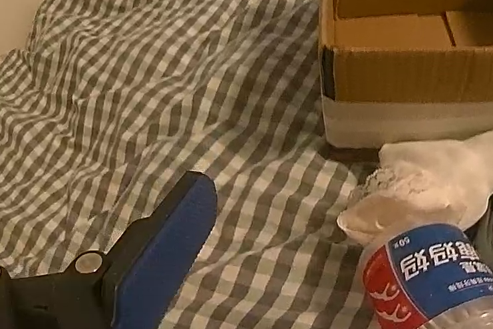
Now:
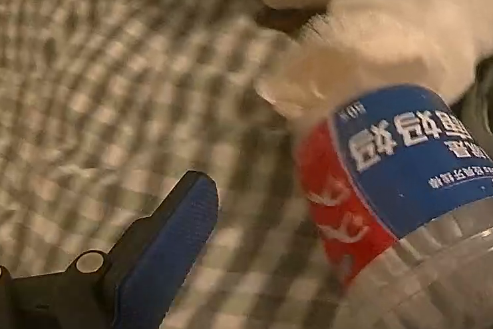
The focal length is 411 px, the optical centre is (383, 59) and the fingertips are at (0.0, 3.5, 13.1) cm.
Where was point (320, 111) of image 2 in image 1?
[380, 240]
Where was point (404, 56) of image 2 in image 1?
[438, 205]
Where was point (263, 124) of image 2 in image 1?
[329, 237]
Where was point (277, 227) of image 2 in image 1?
[342, 312]
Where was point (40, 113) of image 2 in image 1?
[128, 205]
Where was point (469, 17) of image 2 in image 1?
[486, 164]
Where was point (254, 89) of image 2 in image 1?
[324, 213]
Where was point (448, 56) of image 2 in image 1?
[468, 196]
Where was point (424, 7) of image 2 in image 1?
[453, 158]
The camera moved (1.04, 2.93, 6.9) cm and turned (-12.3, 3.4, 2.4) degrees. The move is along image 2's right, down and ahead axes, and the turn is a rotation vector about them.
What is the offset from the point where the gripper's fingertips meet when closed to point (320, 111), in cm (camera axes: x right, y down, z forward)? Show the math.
Match in image 1: (380, 240)
Lens distortion: large, but it has little effect on this depth
With the camera's turn undone = (380, 240) rotated by (12.3, -3.4, -2.4) degrees = (362, 143)
Parallax in x = 362 − 320 = 42 px
Pixels from centre = 362 − 383 = -21 px
Depth = (focal length × move right − pixels from centre × move ahead) ÷ parallax = (411 × 1.04 − (-21) × 6.9) ÷ 42 = (427.44 − (-144.9)) ÷ 42 = 572.34 ÷ 42 = 13.6 cm
Right of the camera = (x − centre x) × depth ÷ focal length = (320 − 383) × 13.6 ÷ 411 = -2.1 cm
Down from the camera = (y − centre y) × depth ÷ focal length = (111 − 59) × 13.6 ÷ 411 = 1.7 cm
From the fingertips = (right, down, depth) − fingertips = (-2.1, 1.7, 13.6) − (0.0, 3.5, 13.1) = (-2.1, -1.8, 0.5) cm
Between the fingers? maybe
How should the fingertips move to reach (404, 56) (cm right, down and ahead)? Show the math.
Match in image 1: (438, 205)
Lens distortion: too large to triangulate
Estimated depth ≈ 13.9 cm
Right of the camera = (x − centre x) × depth ÷ focal length = (404 − 383) × 13.9 ÷ 411 = 0.7 cm
Down from the camera = (y − centre y) × depth ÷ focal length = (56 − 59) × 13.9 ÷ 411 = -0.1 cm
From the fingertips = (right, down, depth) − fingertips = (0.7, -0.1, 13.9) − (0.0, 3.5, 13.1) = (0.7, -3.6, 0.8) cm
Between the fingers? no
